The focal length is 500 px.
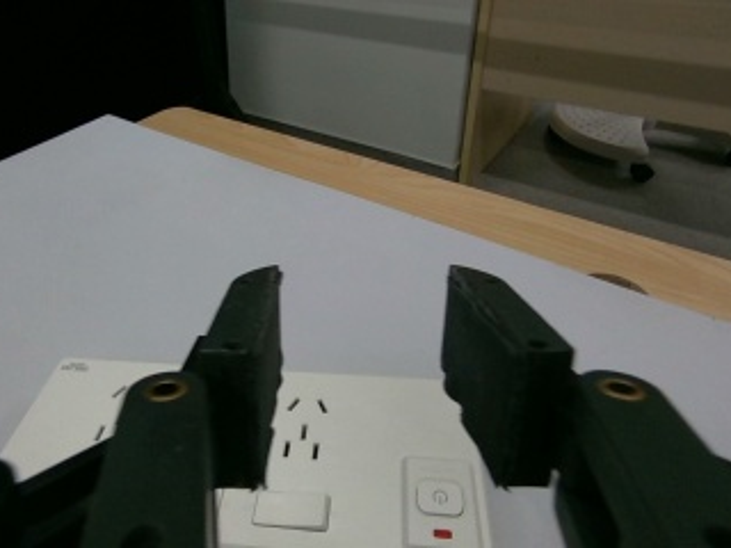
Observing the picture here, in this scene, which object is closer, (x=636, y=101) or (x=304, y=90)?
(x=636, y=101)

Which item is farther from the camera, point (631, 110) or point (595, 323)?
point (631, 110)

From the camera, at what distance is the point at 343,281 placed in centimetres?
33.5

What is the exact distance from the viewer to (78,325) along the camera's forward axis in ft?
0.99

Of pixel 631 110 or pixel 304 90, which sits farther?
pixel 304 90

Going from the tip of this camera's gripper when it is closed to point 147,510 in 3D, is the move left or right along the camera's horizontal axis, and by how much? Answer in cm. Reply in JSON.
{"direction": "left", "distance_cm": 2.0}

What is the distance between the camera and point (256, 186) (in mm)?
431

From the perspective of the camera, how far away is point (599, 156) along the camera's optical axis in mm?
1706

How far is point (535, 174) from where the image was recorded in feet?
5.34

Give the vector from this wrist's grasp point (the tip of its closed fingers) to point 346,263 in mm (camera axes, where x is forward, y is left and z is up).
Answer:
(236, 13, 14)

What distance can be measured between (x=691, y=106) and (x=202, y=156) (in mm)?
1183

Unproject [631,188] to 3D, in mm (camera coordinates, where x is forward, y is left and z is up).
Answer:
(1559, -793, 258)

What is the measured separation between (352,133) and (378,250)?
1320 mm

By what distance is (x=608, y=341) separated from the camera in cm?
29.6

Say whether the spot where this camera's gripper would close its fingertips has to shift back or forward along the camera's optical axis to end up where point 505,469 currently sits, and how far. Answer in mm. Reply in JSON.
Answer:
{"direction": "back", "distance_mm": 34}

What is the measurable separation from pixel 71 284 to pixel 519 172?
4.974 feet

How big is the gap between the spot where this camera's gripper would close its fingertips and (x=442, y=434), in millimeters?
130

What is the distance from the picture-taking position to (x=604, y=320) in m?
0.31

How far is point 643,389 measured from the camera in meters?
0.07

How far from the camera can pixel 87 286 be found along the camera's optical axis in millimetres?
329

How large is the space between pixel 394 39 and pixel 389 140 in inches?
11.60

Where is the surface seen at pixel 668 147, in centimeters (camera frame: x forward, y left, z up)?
(175.9, -101.4, 42.8)

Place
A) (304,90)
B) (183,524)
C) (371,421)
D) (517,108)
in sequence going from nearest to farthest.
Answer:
(183,524) → (371,421) → (304,90) → (517,108)

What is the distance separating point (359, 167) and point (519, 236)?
17.2cm

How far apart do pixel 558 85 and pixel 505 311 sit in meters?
1.39

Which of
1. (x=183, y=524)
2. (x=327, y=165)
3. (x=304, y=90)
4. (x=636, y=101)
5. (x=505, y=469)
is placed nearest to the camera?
(x=183, y=524)

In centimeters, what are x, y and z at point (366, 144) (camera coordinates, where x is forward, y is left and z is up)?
(160.8, 0.0, 41.6)
